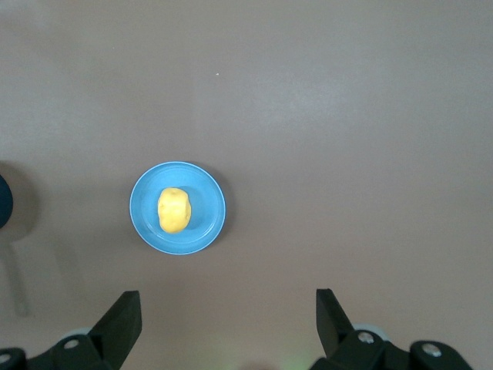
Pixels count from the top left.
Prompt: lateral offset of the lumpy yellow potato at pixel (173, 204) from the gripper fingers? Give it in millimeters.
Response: 132 millimeters left

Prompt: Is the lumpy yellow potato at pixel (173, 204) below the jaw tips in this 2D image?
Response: no

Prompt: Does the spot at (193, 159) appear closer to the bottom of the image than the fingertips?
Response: no

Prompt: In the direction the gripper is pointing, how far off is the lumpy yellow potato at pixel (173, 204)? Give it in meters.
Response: 0.422 meters

